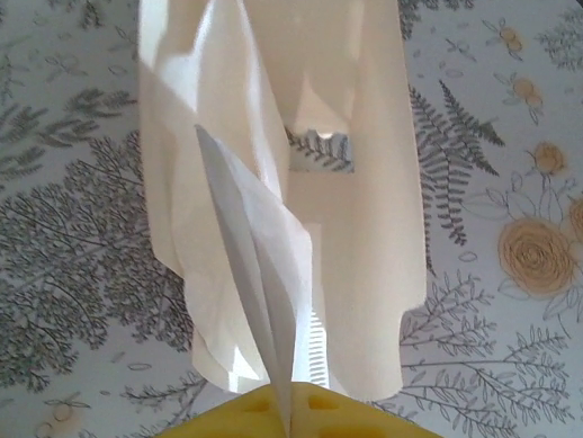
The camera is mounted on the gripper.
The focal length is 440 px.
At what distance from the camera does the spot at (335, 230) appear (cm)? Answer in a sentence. From the viewpoint of this photo, the spot at (335, 230) is 20.6 centimeters away.
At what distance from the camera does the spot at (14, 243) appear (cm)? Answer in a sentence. From the viewpoint of this photo, the spot at (14, 243) is 18.7 centimeters away.
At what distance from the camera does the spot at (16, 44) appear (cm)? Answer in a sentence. From the viewpoint of this photo, the spot at (16, 44) is 22.1 centimeters away.
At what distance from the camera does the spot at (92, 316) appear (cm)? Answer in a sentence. From the viewpoint of this photo, the spot at (92, 316) is 18.1 centimeters away.
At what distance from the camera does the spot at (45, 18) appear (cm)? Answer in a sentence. From the viewpoint of this photo, the spot at (45, 18) is 22.8 centimeters away.
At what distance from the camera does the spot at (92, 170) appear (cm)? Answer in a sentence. From the viewpoint of this photo, the spot at (92, 170) is 20.3 centimeters away.
